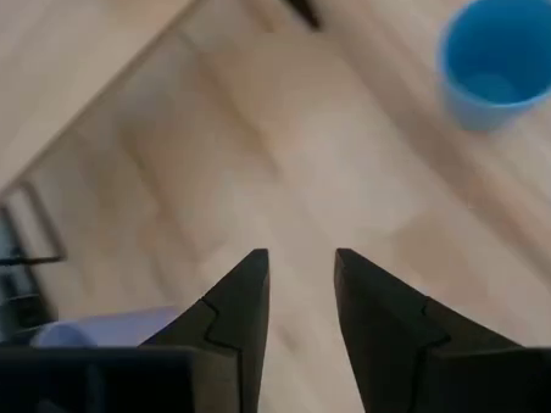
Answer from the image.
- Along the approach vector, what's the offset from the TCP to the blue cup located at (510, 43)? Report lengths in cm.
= 22.4
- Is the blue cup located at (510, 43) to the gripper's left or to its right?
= right
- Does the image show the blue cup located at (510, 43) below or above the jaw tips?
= above
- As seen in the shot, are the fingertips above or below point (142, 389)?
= above
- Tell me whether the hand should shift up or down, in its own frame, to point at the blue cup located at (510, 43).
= up
